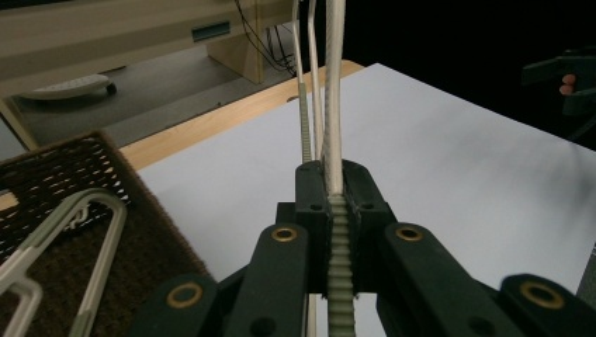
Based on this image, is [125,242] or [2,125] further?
[2,125]

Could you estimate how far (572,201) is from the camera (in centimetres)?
42.9

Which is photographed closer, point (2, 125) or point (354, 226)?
point (354, 226)

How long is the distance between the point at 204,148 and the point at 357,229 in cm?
44.1

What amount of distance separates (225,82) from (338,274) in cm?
193.9

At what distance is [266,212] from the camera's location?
39.5 centimetres

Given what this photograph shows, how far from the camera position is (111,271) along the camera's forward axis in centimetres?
32.0

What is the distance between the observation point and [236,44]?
1838mm

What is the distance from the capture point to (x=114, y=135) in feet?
4.751

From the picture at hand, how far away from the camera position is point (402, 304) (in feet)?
0.217

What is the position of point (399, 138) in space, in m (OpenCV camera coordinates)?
(0.175, -0.053, 0.526)

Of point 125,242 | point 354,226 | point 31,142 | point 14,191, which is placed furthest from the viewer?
point 31,142

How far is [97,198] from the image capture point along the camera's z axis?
0.339 meters

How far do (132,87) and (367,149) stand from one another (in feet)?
5.681

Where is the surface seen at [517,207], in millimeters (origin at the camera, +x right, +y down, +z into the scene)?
(304, 53, 418)

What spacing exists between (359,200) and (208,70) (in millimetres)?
2077

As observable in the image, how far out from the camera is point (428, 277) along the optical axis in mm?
58

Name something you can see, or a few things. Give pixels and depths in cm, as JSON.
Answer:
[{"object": "ribbed bar", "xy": [338, 246], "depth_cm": 8.2}]
